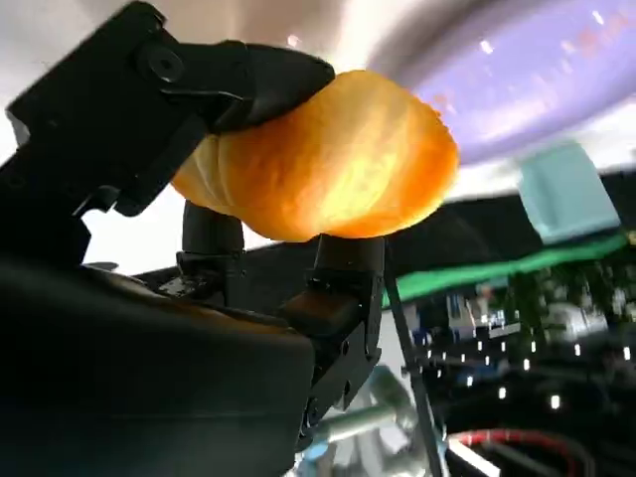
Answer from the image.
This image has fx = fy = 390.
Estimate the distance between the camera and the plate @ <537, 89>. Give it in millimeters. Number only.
254
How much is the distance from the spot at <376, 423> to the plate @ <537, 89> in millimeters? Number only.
1171
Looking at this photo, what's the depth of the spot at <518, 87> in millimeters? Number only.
246
